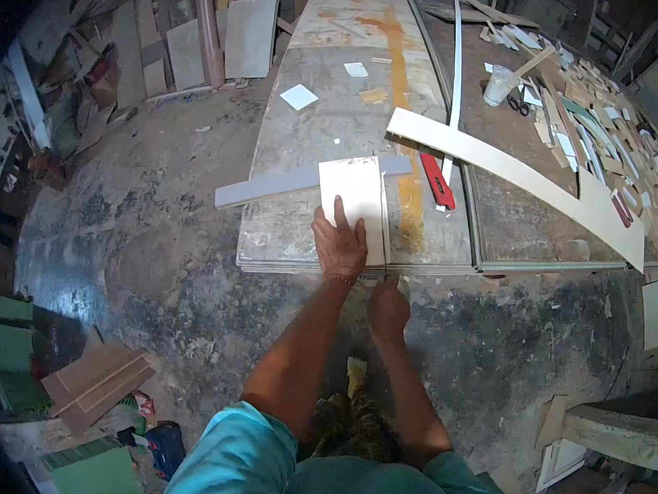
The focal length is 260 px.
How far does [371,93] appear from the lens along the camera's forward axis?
54.3 centimetres

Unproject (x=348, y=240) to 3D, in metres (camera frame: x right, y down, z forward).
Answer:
(0.030, -0.011, 0.416)

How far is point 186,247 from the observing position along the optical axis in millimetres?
1326

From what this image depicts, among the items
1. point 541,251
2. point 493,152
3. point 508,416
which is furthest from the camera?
point 508,416

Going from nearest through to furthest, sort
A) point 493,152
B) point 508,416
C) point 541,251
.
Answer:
point 541,251, point 493,152, point 508,416

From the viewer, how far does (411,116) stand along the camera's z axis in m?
0.460

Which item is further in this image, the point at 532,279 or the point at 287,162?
the point at 532,279

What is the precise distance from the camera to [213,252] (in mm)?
1319

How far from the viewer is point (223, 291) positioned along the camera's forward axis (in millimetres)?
1258

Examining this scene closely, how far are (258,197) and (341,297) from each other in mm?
257

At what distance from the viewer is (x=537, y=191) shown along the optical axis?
39.6cm

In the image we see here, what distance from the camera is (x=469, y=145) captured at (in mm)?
435

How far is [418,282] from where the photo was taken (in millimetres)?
1173

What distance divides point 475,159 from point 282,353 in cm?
46.1

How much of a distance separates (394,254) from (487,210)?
7.40 inches

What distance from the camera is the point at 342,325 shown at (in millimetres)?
1211

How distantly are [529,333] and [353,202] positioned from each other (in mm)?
1314

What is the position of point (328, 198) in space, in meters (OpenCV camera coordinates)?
(-0.001, -0.079, 0.427)

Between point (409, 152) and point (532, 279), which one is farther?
point (532, 279)

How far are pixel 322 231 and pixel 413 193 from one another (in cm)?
19.6

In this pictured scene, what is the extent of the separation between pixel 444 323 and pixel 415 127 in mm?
987

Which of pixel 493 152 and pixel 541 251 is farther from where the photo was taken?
pixel 493 152

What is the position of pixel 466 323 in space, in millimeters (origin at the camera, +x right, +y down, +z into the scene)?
(668, 376, 1118)
